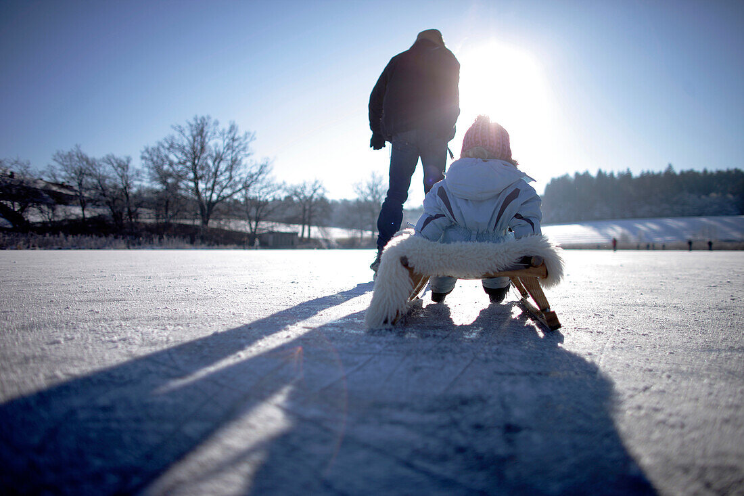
which one closer to camera, the pink knit hat or the man's dark trousers? The pink knit hat.
Need depth of the child on sled from the camera. 4.8 feet.
